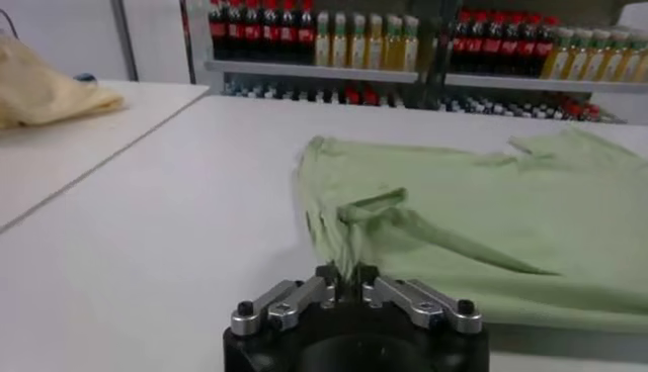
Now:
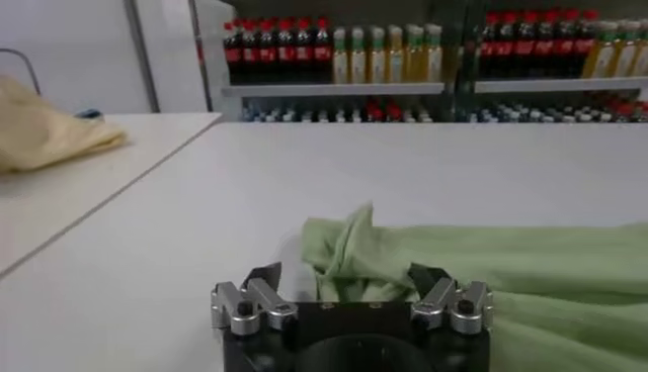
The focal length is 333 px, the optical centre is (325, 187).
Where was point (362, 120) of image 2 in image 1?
[340, 103]
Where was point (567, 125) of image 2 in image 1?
[509, 118]
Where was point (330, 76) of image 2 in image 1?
[312, 58]
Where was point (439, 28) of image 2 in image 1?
[417, 21]
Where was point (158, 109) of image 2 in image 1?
[137, 79]
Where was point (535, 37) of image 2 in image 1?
[502, 37]
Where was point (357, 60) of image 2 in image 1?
[339, 44]
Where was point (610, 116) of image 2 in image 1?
[561, 115]
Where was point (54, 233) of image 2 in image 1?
[75, 176]
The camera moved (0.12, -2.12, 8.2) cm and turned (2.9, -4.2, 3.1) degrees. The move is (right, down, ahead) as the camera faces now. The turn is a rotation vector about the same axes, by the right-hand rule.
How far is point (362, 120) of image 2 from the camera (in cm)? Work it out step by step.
Match in image 1: (340, 103)
Lens distortion: small
Corrected for the turn = (340, 103) rotated by (-2.9, 4.2, -3.1) degrees = (360, 119)
Disparity in x = 360 - 362 = -2 px, too small to triangulate
Depth by eye ~ 141.0 cm
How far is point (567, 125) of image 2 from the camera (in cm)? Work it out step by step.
Match in image 1: (509, 118)
Lens distortion: small
Corrected for the turn = (509, 118) rotated by (-2.9, 4.2, -3.1) degrees = (536, 122)
Disparity in x = 536 - 567 = -31 px
Pixels from centre = 536 - 325 = 211 px
Depth = (focal length * move right - pixels from centre * move ahead) / disparity = (333 * 0.12 - 211 * 8.2) / (-31) = (39.96 - 1730.2) / (-31) = -1690.24 / (-31) = 54.5 cm
